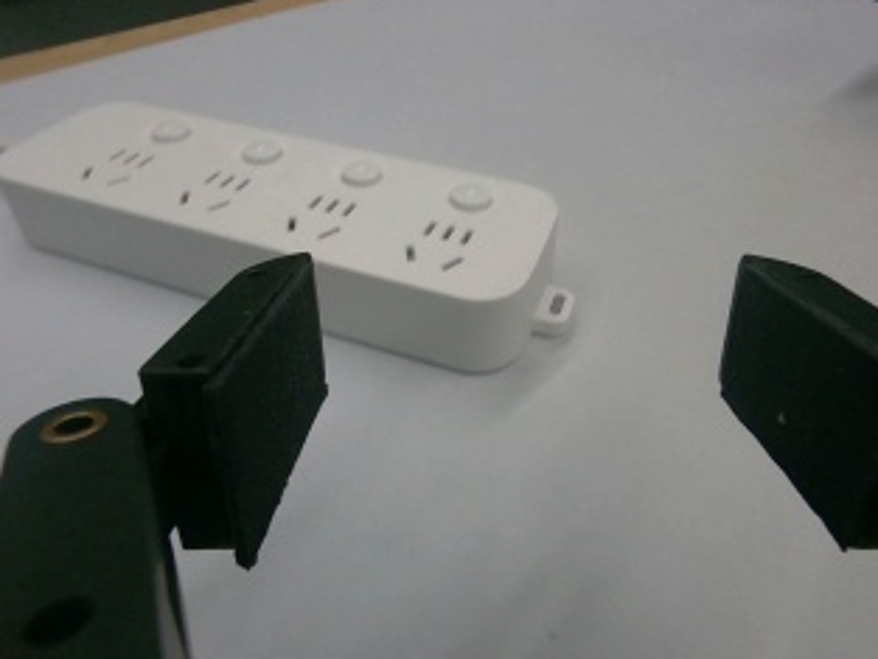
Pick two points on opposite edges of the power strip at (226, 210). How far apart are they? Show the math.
True span ≈ 21.7 cm
Opposite edges: (0, 154), (574, 298)
Span in the image = sqrt((574 - 0)^2 + (298 - 154)^2) = 592 px
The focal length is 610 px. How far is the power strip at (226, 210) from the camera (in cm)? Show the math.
Distance from the camera = focal length * true span / span in the image = 610 * 21.7 / 592 = 22.4 cm
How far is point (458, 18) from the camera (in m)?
0.460
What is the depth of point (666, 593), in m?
0.145
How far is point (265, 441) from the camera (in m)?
0.086
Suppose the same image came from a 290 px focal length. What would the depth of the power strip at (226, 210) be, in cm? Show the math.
Distance from the camera = focal length * true span / span in the image = 290 * 21.7 / 592 = 10.6 cm
